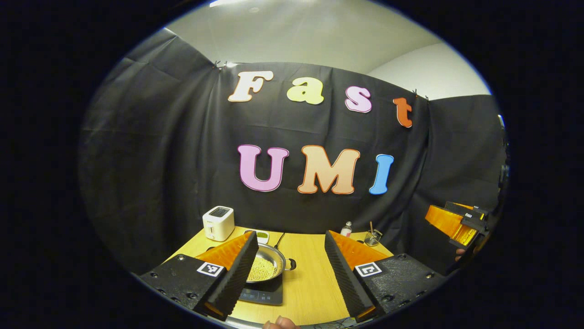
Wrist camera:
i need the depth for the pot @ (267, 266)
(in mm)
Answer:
Roughly 441 millimetres from the viewpoint.
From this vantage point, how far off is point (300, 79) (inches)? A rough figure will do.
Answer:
About 31 inches from the camera.
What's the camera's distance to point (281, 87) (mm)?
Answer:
It's 792 millimetres away.
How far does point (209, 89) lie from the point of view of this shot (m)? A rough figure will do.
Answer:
0.79 metres or so.
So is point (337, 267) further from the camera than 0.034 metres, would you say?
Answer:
Yes.
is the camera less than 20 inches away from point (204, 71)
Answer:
No.
